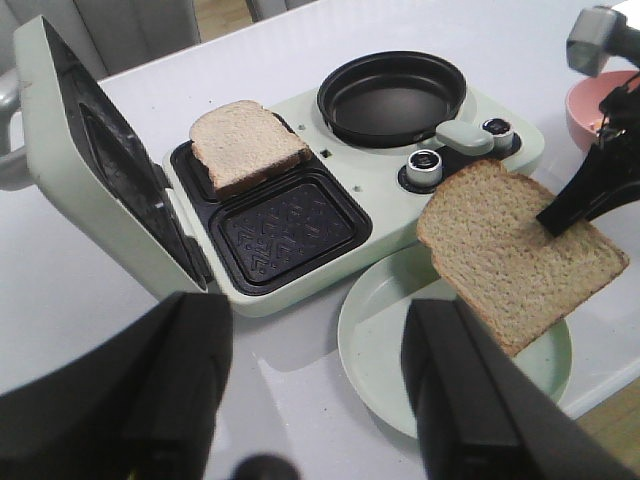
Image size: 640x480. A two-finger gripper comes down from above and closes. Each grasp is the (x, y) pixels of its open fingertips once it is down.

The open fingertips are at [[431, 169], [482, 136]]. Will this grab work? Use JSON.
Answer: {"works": true}

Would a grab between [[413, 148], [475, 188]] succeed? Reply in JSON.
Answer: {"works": false, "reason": "slips"}

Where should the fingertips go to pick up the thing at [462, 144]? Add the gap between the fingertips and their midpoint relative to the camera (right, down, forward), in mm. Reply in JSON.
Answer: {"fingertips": [[427, 147], [497, 169]], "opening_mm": 72, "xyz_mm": [132, -57, 465]}

